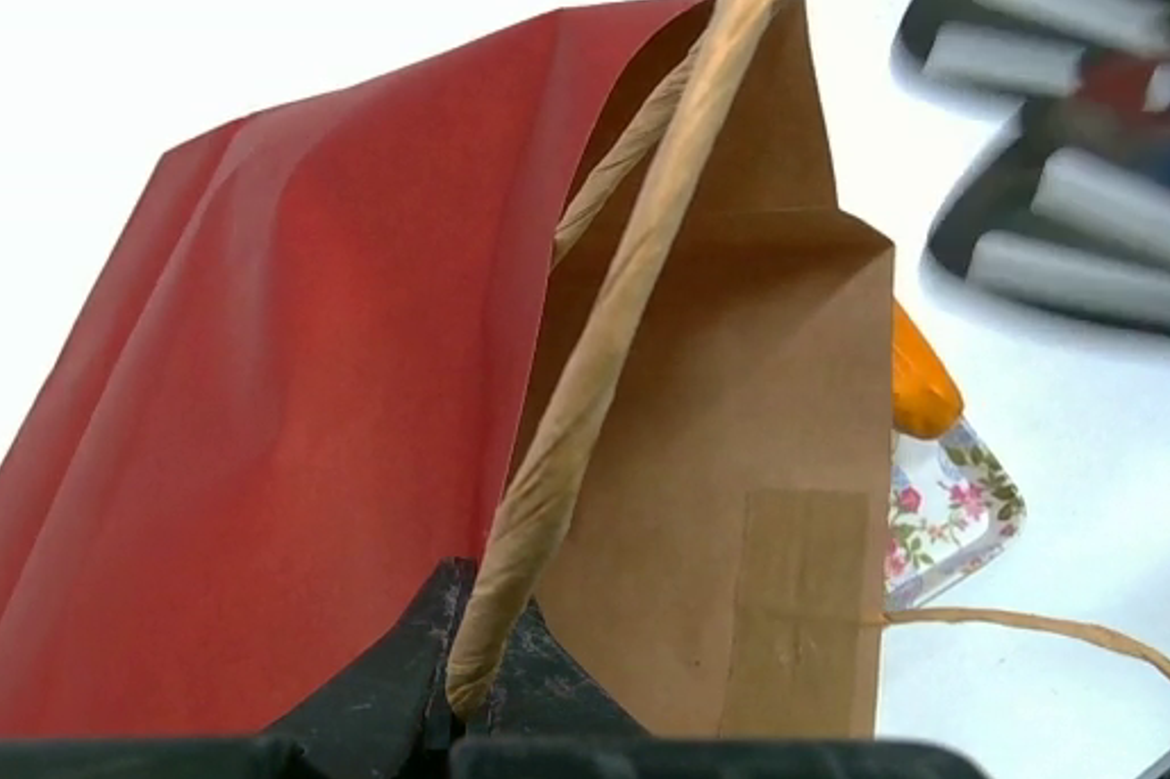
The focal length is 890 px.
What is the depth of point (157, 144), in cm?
46.4
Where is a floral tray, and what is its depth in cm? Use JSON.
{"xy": [955, 509], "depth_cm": 44.1}
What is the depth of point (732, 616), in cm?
30.7
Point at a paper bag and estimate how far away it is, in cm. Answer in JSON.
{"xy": [285, 407], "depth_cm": 17.8}
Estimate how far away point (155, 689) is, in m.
0.169
